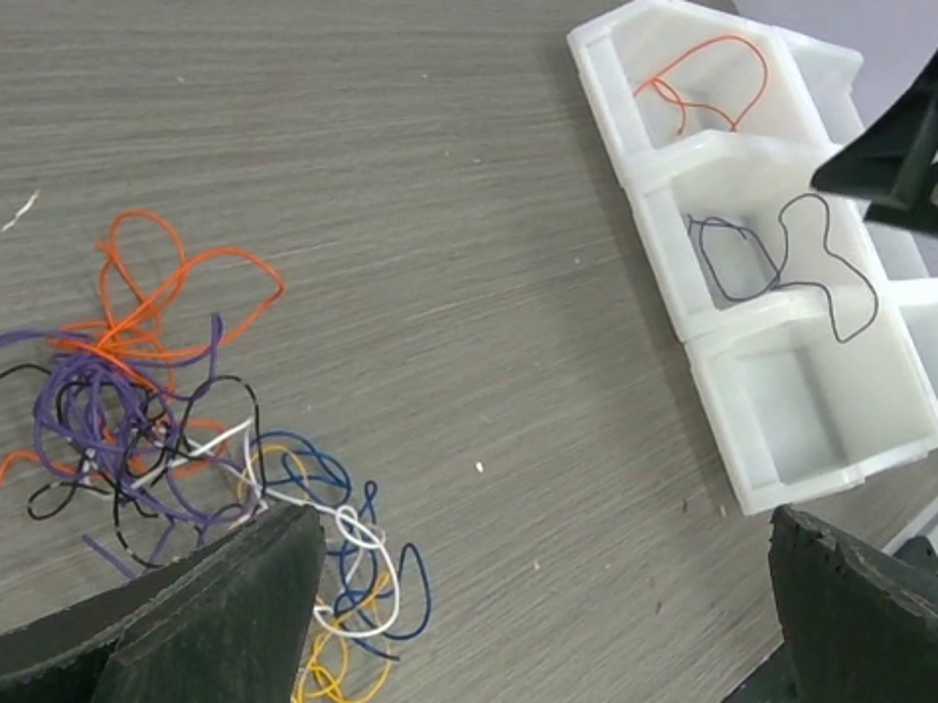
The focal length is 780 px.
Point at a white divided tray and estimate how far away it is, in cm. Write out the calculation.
Position in the image: (806, 311)
Endpoints: (687, 2), (882, 468)
Size in pixels = √((882 - 687)² + (468 - 2)²) = 505 px
Actual size ≈ 35.7 cm
Depth = focal length × actual size / size in pixels = 780 × 35.7 / 505 = 55.1 cm
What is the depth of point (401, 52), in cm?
48.7
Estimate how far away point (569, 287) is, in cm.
50.5
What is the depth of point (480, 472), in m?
0.421
